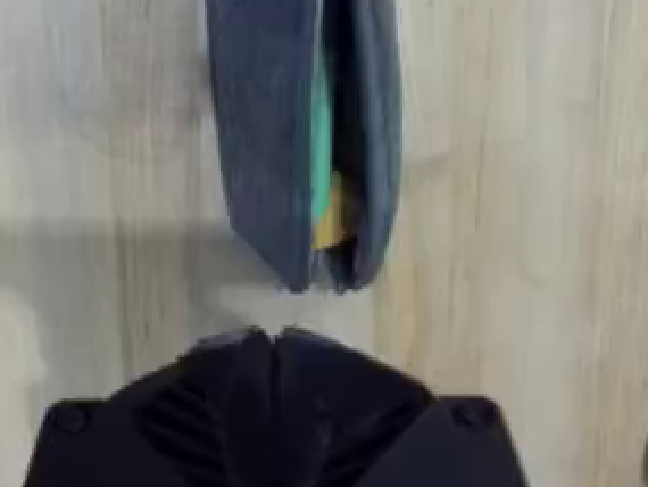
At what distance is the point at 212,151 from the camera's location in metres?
0.42

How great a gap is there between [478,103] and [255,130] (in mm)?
144

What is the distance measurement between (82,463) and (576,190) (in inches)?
15.49

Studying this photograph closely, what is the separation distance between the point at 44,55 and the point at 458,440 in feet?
1.02

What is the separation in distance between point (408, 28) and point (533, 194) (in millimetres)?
117

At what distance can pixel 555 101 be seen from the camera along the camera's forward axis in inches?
18.83

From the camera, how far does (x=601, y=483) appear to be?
515 millimetres

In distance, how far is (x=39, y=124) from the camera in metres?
0.39

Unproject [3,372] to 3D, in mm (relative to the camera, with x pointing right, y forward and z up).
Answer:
(-158, 396, -63)

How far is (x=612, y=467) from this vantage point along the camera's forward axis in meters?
0.52

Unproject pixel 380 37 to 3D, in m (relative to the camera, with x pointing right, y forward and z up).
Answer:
(0.023, 0.351, 0.084)

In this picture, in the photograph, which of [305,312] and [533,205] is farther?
[533,205]

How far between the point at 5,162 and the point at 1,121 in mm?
19

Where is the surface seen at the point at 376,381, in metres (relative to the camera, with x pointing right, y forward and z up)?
(0.011, 0.174, -0.029)

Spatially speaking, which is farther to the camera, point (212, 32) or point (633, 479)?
point (633, 479)

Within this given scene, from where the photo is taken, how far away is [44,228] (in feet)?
1.30

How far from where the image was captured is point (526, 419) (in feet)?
1.62

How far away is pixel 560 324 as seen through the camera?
1.620ft

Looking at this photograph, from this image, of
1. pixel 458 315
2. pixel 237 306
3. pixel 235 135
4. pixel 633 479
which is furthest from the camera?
pixel 633 479

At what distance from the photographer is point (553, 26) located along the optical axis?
47.3 centimetres

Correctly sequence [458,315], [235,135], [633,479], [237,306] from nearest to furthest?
[235,135] → [237,306] → [458,315] → [633,479]

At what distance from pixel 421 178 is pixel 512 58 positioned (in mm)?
83

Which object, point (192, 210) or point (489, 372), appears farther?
point (489, 372)
